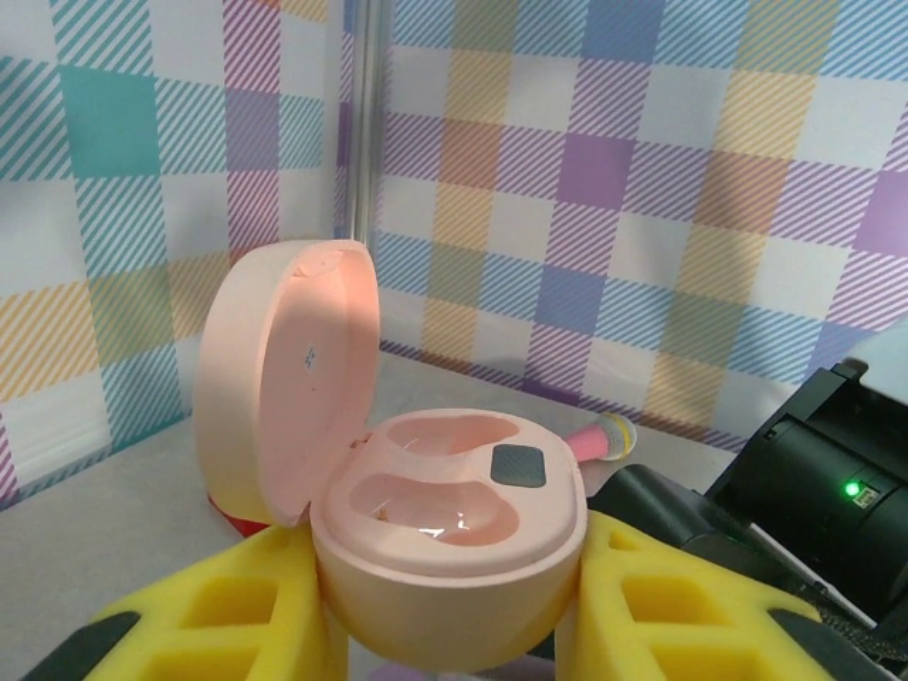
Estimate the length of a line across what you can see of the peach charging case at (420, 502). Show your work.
Actual size ≈ 6.0 cm
Edges: (215, 302), (550, 628)
Size in the image = √((550 - 215)² + (628 - 302)²) = 467 px
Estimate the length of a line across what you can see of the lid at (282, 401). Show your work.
Actual size ≈ 3.7 cm
Edges: (266, 521), (304, 241)
Size in the image = √((304 - 266)² + (521 - 241)²) = 283 px
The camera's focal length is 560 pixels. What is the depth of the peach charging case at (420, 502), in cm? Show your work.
Distance = focal length · actual size / size in the image = 560 · 6.0 / 467 = 7.2 cm
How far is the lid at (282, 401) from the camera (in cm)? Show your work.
Distance = focal length · actual size / size in the image = 560 · 3.7 / 283 = 7.3 cm
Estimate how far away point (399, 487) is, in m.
0.081
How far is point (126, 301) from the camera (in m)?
0.541
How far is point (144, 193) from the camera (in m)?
0.531
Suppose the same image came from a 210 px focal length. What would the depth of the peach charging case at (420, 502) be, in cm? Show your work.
Distance = focal length · actual size / size in the image = 210 · 6.0 / 467 = 2.7 cm
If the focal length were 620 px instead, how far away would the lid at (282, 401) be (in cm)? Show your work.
Distance = focal length · actual size / size in the image = 620 · 3.7 / 283 = 8.1 cm
